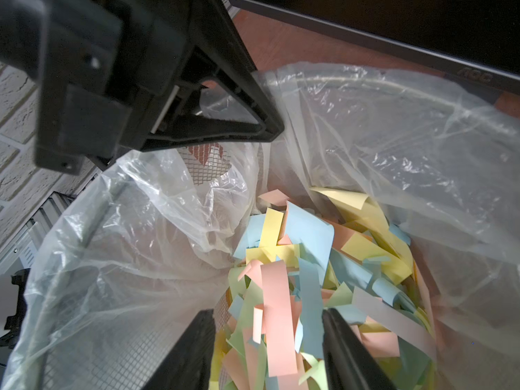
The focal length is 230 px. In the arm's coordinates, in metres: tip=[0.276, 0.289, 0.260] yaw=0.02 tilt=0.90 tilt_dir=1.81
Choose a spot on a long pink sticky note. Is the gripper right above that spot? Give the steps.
Long pink sticky note: pixel (276, 317)
Where the gripper would land: (299, 313)
Gap right in the image ≈ -0.016 m
Gap up in the image ≈ -0.003 m
Image right, in the arm's axes = (cos(yaw), sin(yaw)) = (cos(0.02), sin(0.02)) = (1.000, 0.020)
Image up, in the arm's axes = (-sin(yaw), cos(yaw)) = (-0.020, 1.000)
Move = gap right × image right + gap up × image up = -0.016 × (1.000, 0.020) + (-0.003) × (-0.020, 1.000) = (-0.016, -0.003) m
New position = tip + move = (0.276, 0.289) + (-0.016, -0.003) = (0.260, 0.286) m
Length of the move = √((-0.016)² + (-0.003)²) = 0.016 m
Lined up (within 0.02 m)? 0.016 < 0.02, so yes
